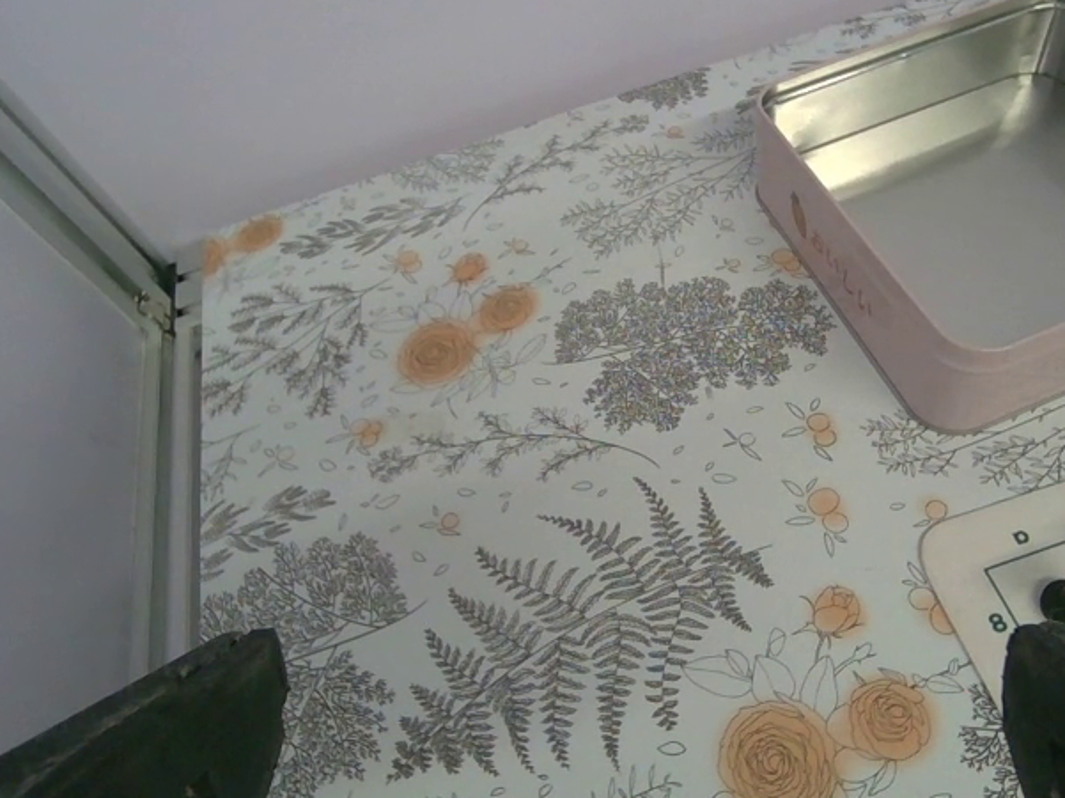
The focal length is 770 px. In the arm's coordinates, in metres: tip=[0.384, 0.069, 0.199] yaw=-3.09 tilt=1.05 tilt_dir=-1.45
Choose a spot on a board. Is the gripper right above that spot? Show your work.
Board: pixel (1000, 550)
Spot straight below the gripper: below the picture
Gap right in the picture ≈ 0.111 m
Gap up in the picture ≈ 0.089 m
Picture right, in the arm's axes = (cos(yaw), sin(yaw)) = (cos(-3.09), sin(-3.09)) = (-0.999, -0.052)
Picture up, in the arm's axes = (-sin(yaw), cos(yaw)) = (0.052, -0.999)
Move = gap right · picture right + gap up · picture up = 0.111 · (-0.999, -0.052) + 0.089 · (0.052, -0.999) = (-0.106, -0.095) m
New position = tip + move = (0.384, 0.069) + (-0.106, -0.095) = (0.278, -0.026) m
Distance to move = √((-0.106)² + (-0.095)²) = 0.142 m
Lined up (within 0.02 m)? 0.142 ≥ 0.02, so no
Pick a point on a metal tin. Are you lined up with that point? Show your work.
Metal tin: pixel (1046, 201)
Spot straight below the gripper: below the picture
Gap right in the picture ≈ 0.180 m
Gap up in the picture ≈ 0.267 m
Picture right, in the arm's axes = (cos(yaw), sin(yaw)) = (cos(-3.09), sin(-3.09)) = (-0.999, -0.052)
Picture up, in the arm's axes = (-sin(yaw), cos(yaw)) = (0.052, -0.999)
Move = gap right · picture right + gap up · picture up = 0.180 · (-0.999, -0.052) + 0.267 · (0.052, -0.999) = (-0.166, -0.276) m
New position = tip + move = (0.384, 0.069) + (-0.166, -0.276) = (0.218, -0.207) m
Distance to move = √((-0.166)² + (-0.276)²) = 0.322 m
Lined up (within 0.02 m)? 0.322 ≥ 0.02, so no
